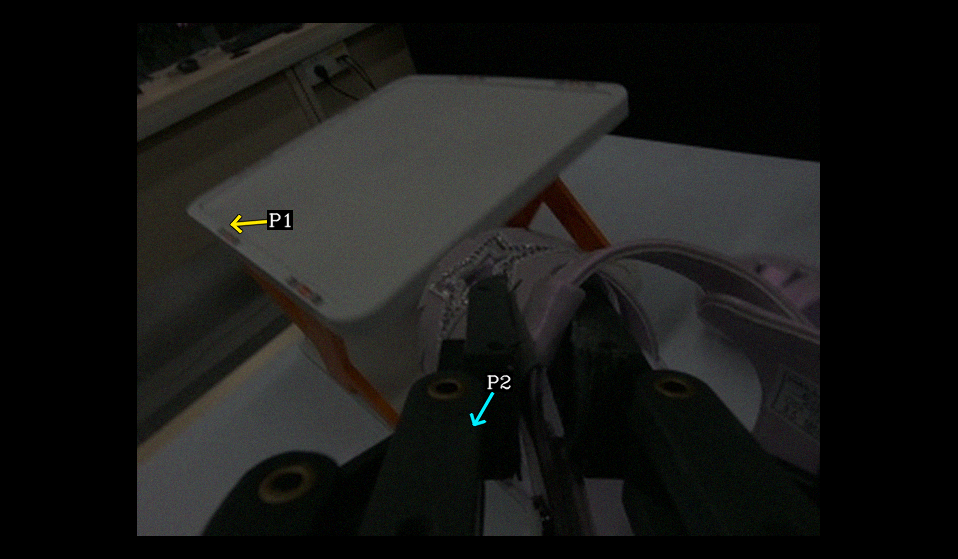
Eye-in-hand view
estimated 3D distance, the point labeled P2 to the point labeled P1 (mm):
316
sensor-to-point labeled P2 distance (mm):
64
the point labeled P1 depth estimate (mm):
326
